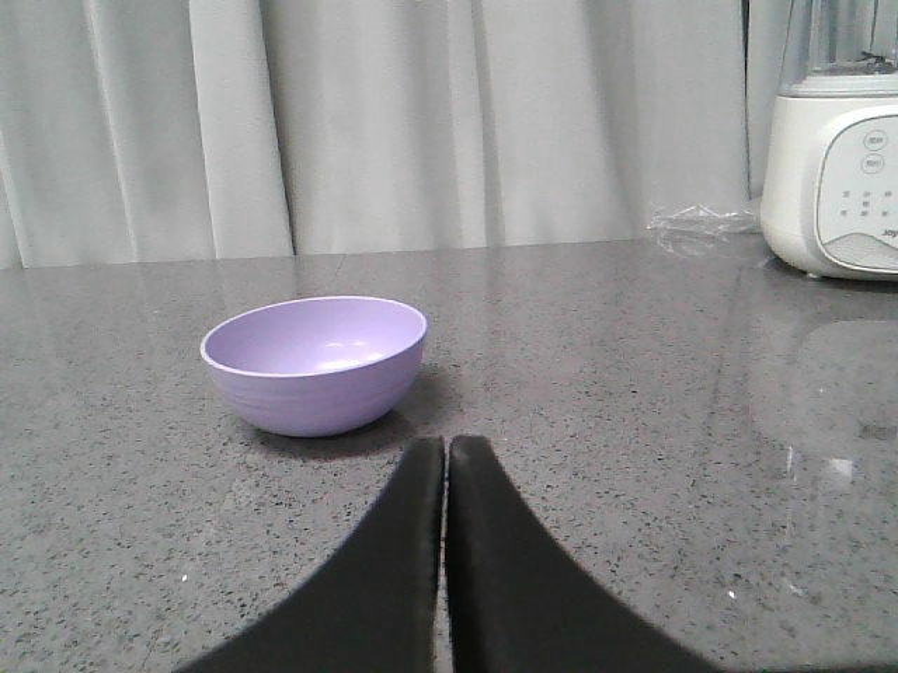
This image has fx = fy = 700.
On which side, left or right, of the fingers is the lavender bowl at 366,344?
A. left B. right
A
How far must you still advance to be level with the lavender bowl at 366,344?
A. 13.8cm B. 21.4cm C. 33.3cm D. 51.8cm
C
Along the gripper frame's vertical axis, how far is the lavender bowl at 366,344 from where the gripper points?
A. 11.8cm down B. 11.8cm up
A
